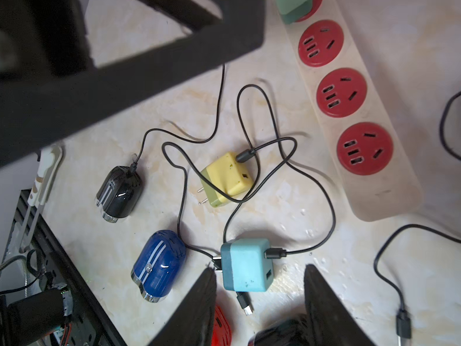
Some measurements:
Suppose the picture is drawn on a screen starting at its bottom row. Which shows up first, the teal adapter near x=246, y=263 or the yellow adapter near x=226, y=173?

The teal adapter.

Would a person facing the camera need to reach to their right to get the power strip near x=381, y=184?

No.

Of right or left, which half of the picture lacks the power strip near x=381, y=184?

Left.

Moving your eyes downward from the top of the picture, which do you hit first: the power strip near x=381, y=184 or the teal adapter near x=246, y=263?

The power strip.

